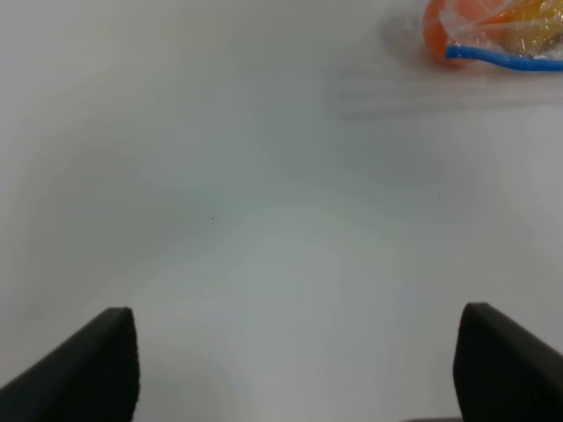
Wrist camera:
<question>the camera and the point at (288, 145) more than 20cm apart? True or false?</question>
<answer>true</answer>
<question>Can you measure the point at (288, 145) to the point at (83, 164)?</question>
<answer>17.1cm</answer>
<question>what is distance of the point at (502, 308) to the camera</question>
<answer>37.9cm</answer>
<question>what is distance of the point at (3, 204) to the camera</question>
<answer>41.3cm</answer>
<question>the depth at the point at (83, 164)?</question>
<answer>43.9cm</answer>
<question>Estimate how far from the lens the point at (188, 60) is.</question>
<answer>52.0cm</answer>
